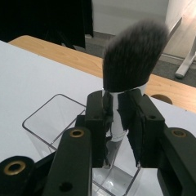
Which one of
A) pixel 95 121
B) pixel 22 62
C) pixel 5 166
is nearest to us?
pixel 5 166

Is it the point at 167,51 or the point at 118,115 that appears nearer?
the point at 118,115

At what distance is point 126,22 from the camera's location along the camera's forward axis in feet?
5.41

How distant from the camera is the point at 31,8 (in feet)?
4.19

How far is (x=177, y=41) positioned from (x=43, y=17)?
1.31 metres

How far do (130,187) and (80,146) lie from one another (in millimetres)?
117

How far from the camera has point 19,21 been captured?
4.058ft

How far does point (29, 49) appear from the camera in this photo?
0.57m

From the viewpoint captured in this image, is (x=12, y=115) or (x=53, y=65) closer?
(x=12, y=115)

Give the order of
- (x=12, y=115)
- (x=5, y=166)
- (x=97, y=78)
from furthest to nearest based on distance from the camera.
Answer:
(x=97, y=78)
(x=12, y=115)
(x=5, y=166)

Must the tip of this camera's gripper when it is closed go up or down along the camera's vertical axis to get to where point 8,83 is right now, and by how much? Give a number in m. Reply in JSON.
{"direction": "up", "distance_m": 0.043}

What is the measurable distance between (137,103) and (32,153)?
241mm

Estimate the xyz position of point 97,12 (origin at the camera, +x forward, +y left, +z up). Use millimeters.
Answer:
(1755, 3, 847)

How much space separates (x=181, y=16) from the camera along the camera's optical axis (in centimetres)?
200.5

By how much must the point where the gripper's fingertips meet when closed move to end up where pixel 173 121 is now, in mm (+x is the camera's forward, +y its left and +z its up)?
(194, -122, -33)

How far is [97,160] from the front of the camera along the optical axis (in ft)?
0.27

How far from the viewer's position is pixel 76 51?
54.0 cm

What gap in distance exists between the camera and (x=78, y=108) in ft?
0.70

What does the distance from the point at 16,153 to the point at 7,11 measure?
1172 mm

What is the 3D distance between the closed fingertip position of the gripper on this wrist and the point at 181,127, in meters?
0.23

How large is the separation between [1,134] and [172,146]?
12.38 inches

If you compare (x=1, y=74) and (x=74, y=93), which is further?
(x=1, y=74)

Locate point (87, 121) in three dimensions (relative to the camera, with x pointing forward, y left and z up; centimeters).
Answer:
(7.8, 0.4, -1.0)

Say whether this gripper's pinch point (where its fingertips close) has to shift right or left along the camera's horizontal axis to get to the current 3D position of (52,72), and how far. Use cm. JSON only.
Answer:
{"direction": "left", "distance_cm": 11.9}

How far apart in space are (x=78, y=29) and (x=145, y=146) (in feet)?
4.64

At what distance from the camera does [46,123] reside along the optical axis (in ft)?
0.73

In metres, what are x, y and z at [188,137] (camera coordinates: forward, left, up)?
(0.069, -0.036, -0.016)
